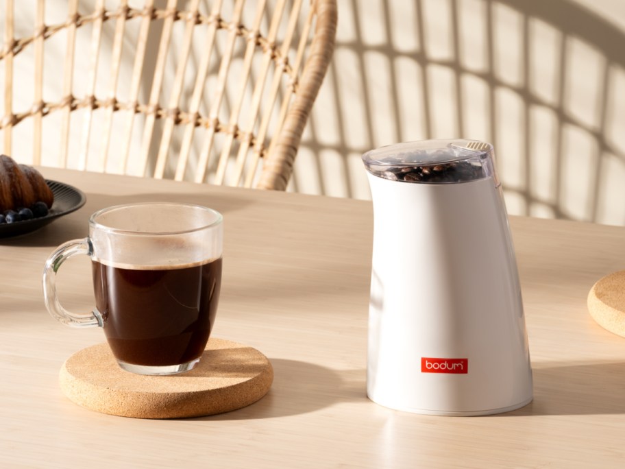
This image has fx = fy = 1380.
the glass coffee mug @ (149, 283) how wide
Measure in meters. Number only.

0.112

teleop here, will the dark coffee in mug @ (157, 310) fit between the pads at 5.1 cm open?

No

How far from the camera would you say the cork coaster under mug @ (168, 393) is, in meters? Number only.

0.847

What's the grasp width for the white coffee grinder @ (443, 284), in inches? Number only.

3.5

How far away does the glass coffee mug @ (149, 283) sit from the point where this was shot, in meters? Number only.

0.860

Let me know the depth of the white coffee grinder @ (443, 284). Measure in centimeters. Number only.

83.8

